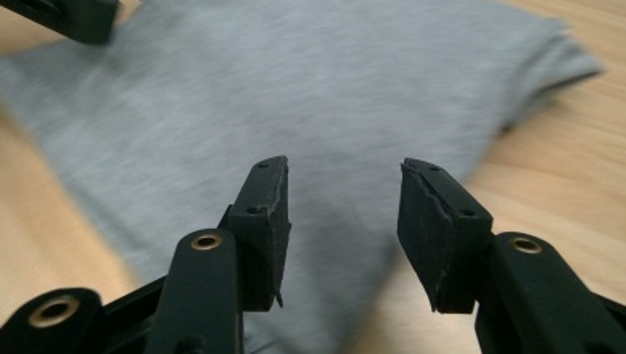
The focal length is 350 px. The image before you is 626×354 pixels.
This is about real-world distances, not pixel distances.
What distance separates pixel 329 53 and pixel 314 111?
36mm

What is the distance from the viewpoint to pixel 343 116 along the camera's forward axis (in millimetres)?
161

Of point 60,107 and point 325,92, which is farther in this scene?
point 60,107

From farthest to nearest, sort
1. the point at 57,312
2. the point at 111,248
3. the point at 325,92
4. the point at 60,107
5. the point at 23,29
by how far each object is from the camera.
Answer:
the point at 23,29 > the point at 60,107 > the point at 325,92 > the point at 111,248 > the point at 57,312

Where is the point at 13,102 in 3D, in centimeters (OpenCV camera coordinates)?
(-16.9, -4.2, 19.7)

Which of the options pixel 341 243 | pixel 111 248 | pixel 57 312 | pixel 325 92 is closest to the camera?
pixel 57 312

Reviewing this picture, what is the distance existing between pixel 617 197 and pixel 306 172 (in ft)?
0.443

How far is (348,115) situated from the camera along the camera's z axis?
16.2cm

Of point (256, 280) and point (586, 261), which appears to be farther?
point (586, 261)

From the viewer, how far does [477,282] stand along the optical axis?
7.4 centimetres

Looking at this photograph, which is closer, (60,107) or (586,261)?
(586,261)

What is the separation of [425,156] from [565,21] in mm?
170

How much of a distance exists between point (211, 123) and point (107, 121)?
0.058 meters

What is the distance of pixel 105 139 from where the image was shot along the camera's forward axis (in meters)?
0.176

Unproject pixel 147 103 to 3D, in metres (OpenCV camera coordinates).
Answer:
(-0.087, -0.038, 0.184)

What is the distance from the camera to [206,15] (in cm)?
20.3

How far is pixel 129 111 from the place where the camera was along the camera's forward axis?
0.183 metres

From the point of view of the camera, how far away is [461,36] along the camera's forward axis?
0.559ft

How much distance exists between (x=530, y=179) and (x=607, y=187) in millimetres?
32

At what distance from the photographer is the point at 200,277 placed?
6.0cm

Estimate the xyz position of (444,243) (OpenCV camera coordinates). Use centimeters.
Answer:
(2.8, 1.4, 7.4)

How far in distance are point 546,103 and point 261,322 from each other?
178 millimetres

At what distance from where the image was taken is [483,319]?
0.070 m
